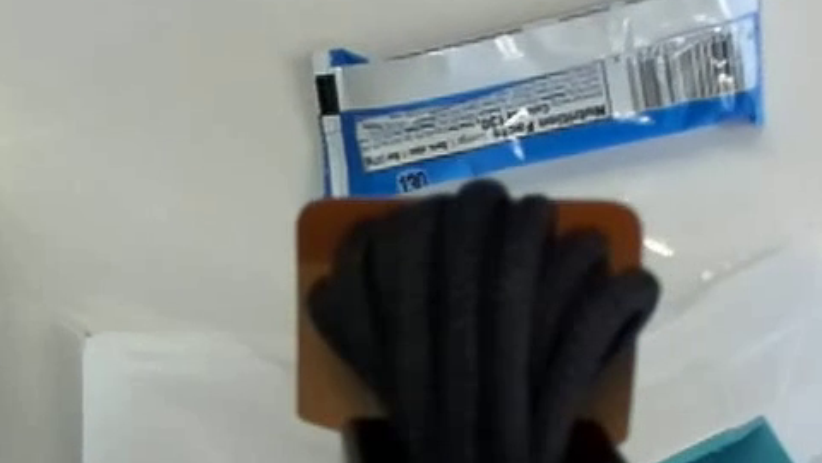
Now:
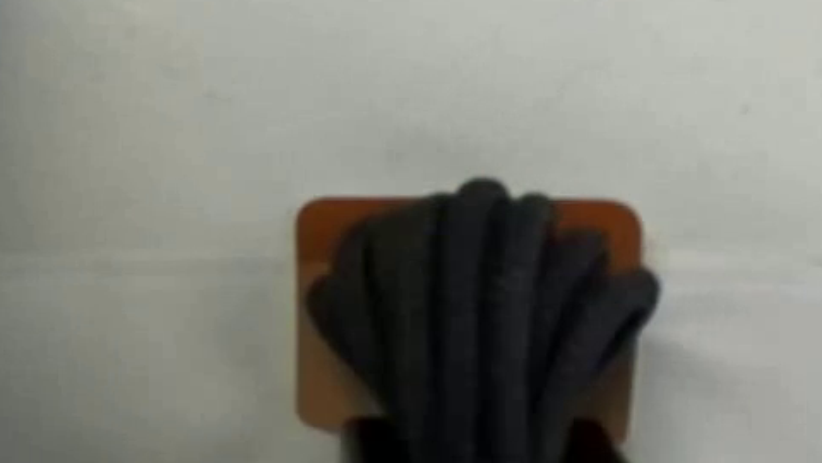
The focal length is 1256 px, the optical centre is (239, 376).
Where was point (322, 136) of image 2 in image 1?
[72, 257]
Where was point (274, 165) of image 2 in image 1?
[53, 266]
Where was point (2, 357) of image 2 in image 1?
out of view
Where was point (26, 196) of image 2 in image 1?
out of view
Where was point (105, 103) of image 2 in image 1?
out of view
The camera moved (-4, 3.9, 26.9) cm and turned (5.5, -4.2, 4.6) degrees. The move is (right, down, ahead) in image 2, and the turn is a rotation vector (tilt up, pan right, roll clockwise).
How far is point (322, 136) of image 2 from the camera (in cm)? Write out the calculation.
In image 1: (72, 257)
Lens distortion: small
Corrected for the turn = (72, 257) rotated by (-5.5, 4.2, -4.6) degrees = (161, 388)
Shift in y = 388 − 136 = 252 px
Pixels from centre = 388 − 376 = 12 px
Depth = (focal length × move down − pixels from centre × move ahead) / shift = (1256 × 3.9 − 12 × 26.9) / 252 = (4898.4 − 322.8) / 252 = 4575.6 / 252 = 18.2 cm
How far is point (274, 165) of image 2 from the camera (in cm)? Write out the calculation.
In image 1: (53, 266)
Lens distortion: small
Corrected for the turn = (53, 266) rotated by (-5.5, 4.2, -4.6) degrees = (143, 399)
Shift in y = 399 − 165 = 234 px
Pixels from centre = 399 − 376 = 23 px
Depth = (focal length × move down − pixels from centre × move ahead) / shift = (1256 × 3.9 − 23 × 26.9) / 234 = (4898.4 − 618.7) / 234 = 4279.7 / 234 = 18.3 cm
